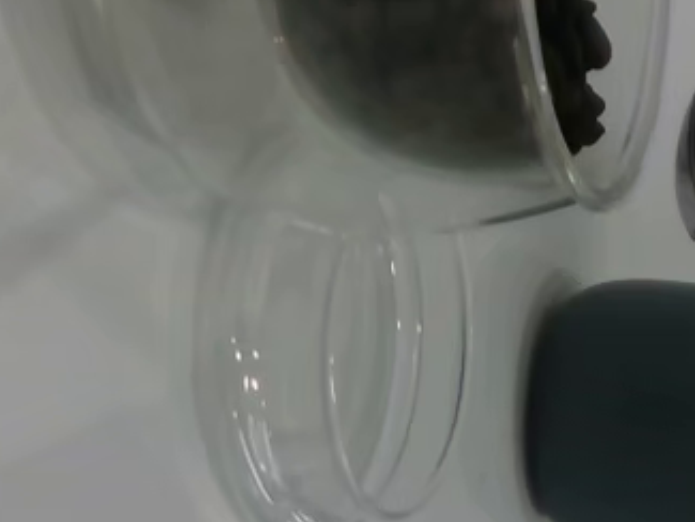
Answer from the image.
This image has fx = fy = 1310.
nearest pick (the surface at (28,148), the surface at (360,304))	the surface at (28,148)
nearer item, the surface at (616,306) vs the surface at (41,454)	the surface at (41,454)
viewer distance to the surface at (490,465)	392mm
